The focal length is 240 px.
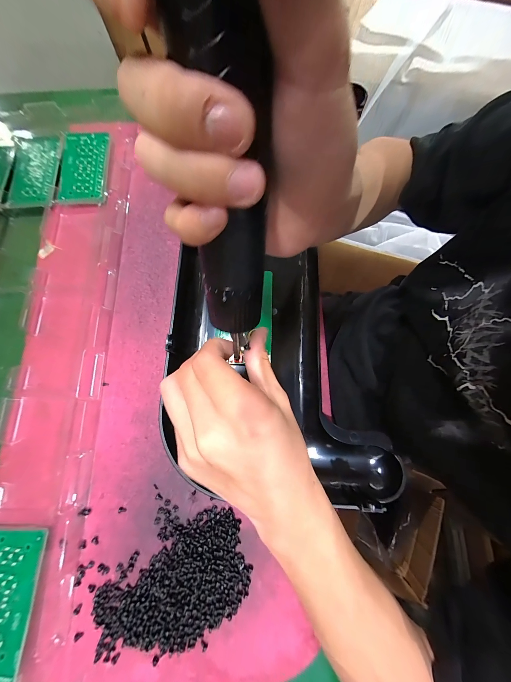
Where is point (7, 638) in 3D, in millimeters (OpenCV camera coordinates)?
(-200, 240, 175)

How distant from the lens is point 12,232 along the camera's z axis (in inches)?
12.15

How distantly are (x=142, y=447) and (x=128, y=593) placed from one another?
0.117 m

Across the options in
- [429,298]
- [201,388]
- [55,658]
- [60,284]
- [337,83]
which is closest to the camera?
[337,83]

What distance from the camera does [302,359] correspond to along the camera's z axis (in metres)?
0.248

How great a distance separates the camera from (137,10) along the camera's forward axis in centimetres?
6.7

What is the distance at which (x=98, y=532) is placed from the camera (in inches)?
8.17

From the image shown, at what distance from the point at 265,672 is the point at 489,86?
1.281 meters

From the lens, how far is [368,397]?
0.397m

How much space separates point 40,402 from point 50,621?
7.38 inches

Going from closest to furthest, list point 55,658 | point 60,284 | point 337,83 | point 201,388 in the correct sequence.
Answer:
point 337,83
point 201,388
point 55,658
point 60,284

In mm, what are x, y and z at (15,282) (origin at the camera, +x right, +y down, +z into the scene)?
(-290, -67, 284)

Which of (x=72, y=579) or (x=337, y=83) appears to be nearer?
(x=337, y=83)

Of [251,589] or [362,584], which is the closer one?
[362,584]

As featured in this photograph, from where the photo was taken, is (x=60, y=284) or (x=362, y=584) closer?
(x=362, y=584)

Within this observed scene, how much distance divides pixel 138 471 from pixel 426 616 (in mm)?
871

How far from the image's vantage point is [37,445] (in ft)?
0.749

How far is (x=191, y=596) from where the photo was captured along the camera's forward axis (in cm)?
18.7

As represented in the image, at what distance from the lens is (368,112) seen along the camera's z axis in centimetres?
71.9

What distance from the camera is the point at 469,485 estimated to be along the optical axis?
22.9 cm

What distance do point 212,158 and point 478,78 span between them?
108.9cm

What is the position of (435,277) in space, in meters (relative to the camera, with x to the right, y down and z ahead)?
(0.227, -0.078, 0.308)

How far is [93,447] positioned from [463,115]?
119.2 cm
